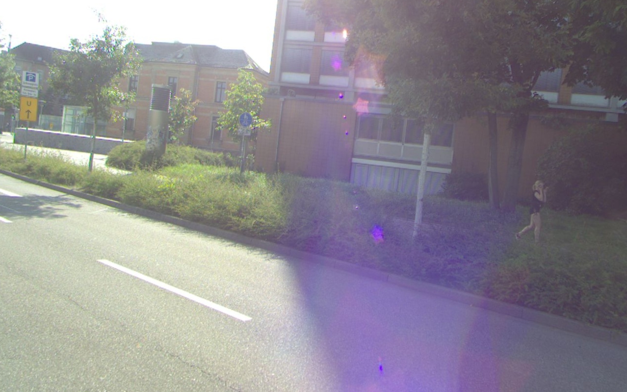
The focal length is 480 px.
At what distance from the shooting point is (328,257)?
813 centimetres

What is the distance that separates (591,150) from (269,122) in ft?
53.0

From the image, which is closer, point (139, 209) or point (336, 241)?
point (336, 241)

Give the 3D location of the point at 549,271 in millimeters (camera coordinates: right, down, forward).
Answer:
(3040, 929, 6055)

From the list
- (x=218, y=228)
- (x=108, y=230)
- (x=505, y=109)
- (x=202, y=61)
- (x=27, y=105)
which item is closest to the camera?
(x=505, y=109)

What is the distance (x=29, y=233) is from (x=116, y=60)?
802 centimetres

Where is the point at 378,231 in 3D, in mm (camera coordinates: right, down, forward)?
(1060, 539, 7712)

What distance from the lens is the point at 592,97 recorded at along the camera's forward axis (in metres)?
34.9

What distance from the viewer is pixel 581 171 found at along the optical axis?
71.1 ft

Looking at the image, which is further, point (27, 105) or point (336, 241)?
point (27, 105)

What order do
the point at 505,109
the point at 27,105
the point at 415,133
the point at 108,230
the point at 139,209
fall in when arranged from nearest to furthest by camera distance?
1. the point at 505,109
2. the point at 108,230
3. the point at 139,209
4. the point at 27,105
5. the point at 415,133

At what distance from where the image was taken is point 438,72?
7.65 meters

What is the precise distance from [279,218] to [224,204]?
1799mm

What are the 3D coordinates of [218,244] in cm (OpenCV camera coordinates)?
(-168, 83, 885)

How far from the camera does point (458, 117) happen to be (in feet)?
22.3

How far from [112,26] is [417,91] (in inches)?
448

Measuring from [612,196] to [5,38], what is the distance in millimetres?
28775

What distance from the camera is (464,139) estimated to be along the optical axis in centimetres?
2586

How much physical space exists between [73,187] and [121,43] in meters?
4.46

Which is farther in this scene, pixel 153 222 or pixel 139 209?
pixel 139 209

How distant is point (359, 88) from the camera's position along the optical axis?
4074 cm

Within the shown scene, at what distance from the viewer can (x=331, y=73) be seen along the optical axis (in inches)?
1636

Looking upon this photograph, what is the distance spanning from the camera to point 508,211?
15935 millimetres
